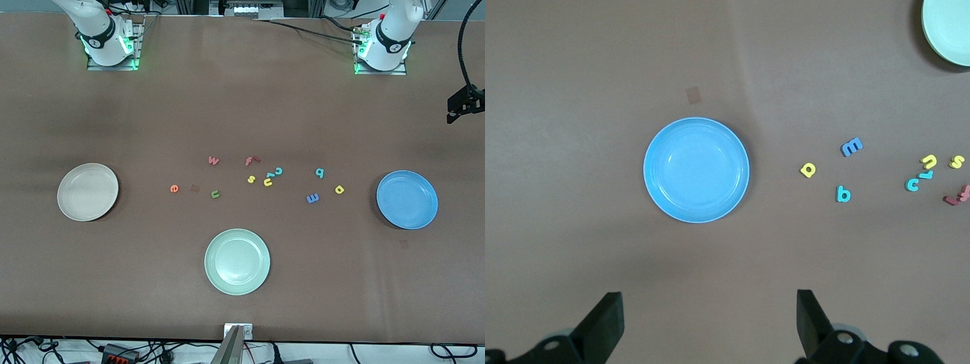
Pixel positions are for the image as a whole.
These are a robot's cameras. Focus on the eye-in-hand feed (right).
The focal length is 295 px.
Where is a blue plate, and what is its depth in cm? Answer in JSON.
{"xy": [696, 170], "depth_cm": 56.8}
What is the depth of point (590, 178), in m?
0.57
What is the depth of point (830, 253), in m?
0.59
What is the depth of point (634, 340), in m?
0.61
